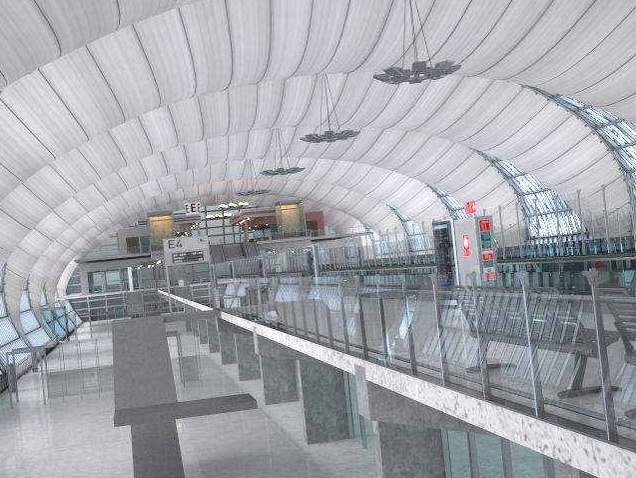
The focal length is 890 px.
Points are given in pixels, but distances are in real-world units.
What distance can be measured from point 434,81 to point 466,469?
45588 mm

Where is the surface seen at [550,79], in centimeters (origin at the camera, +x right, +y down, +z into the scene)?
(1343, -920, 5165)

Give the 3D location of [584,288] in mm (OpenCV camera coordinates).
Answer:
(1665, 309, 5585)

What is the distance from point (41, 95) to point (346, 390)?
2020 cm

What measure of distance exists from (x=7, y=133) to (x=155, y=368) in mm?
20203

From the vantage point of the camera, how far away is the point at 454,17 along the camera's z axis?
148ft

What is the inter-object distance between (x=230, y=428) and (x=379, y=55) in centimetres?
2268

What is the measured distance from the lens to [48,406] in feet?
154

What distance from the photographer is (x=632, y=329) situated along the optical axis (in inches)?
201

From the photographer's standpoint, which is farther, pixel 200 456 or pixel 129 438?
pixel 129 438

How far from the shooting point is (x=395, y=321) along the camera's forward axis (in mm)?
9641

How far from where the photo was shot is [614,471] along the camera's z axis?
5460mm

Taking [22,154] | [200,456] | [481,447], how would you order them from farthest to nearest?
1. [22,154]
2. [200,456]
3. [481,447]

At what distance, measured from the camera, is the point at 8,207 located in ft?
193

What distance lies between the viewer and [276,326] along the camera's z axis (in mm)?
17877

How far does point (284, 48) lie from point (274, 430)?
2016cm

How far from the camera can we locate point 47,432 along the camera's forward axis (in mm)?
38539

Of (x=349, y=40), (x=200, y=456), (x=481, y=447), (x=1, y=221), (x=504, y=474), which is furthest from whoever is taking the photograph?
(x=1, y=221)

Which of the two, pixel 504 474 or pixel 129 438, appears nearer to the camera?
pixel 504 474

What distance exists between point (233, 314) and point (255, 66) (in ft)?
76.5

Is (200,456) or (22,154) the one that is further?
(22,154)

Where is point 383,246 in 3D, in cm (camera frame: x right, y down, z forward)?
(237, 27, 3197)

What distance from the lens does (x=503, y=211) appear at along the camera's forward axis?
21651 millimetres
